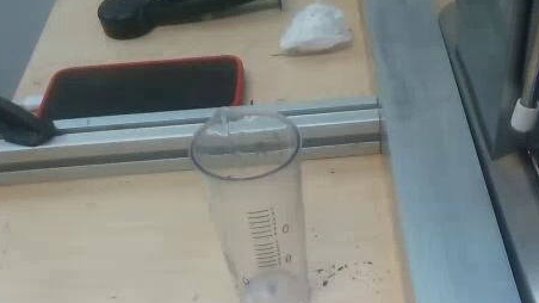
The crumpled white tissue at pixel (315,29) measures 2.0 in across.
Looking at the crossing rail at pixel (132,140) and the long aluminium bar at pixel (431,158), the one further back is the crossing rail.
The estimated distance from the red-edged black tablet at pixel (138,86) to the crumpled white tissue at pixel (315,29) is 5.8 in.
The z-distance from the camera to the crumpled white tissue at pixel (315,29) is 23.1 in.
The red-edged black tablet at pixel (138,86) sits 21.8 in from the camera.
